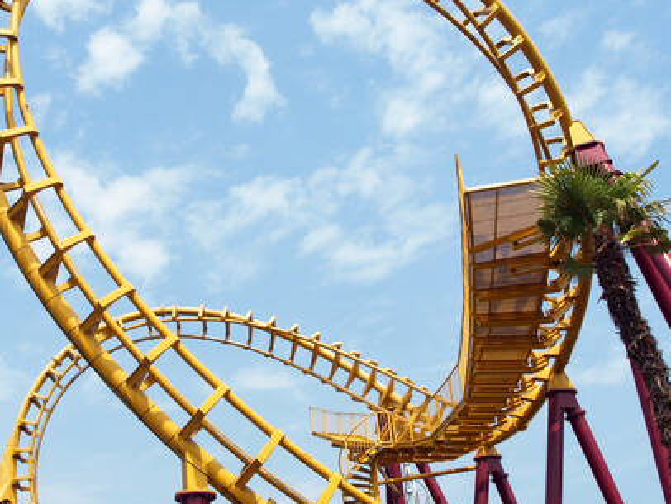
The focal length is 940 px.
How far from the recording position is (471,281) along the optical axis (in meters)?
13.4

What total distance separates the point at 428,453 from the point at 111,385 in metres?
9.92

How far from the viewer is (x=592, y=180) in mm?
9214

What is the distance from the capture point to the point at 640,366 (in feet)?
28.7

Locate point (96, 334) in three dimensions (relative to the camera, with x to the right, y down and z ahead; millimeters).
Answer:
(-2417, 837, 9344)

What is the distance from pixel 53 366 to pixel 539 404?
10.3 meters

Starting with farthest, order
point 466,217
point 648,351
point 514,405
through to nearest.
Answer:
point 514,405 → point 466,217 → point 648,351

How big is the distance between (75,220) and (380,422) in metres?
10.8

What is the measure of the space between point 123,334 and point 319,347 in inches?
432

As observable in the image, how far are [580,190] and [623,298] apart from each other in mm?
1094

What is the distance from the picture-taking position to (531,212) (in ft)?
41.1

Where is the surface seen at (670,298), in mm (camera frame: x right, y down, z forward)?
(3852, 536, 11112)

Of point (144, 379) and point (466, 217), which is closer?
point (144, 379)

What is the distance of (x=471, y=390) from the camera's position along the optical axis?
15108 millimetres

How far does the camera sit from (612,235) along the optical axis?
9.08 metres

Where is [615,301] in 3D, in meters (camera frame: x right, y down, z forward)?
(2.62, 0.47, 8.99)

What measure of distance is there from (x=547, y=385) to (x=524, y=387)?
54 centimetres

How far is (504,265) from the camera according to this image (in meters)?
13.2

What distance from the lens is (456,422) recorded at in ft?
52.6

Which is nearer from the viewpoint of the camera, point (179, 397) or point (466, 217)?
point (179, 397)

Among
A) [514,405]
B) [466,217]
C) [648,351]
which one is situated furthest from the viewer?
[514,405]

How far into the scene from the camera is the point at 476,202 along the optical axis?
12.5m

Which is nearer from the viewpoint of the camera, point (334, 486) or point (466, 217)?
point (334, 486)
